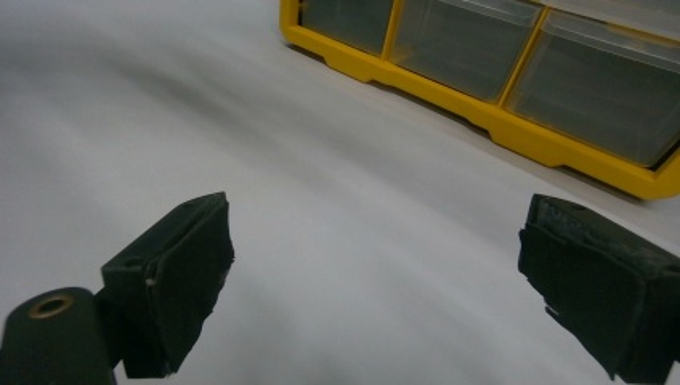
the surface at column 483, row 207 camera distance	23.5 cm.
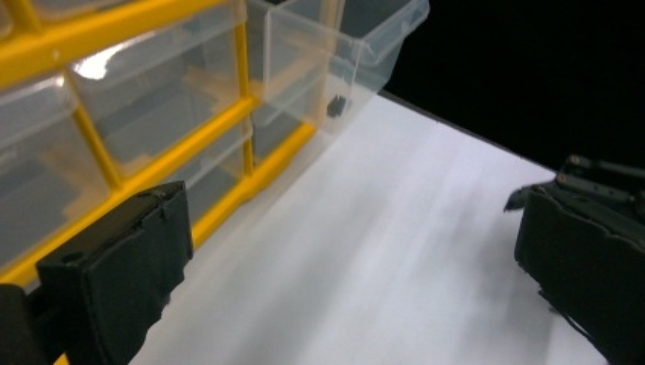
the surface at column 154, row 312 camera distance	7.1 cm.
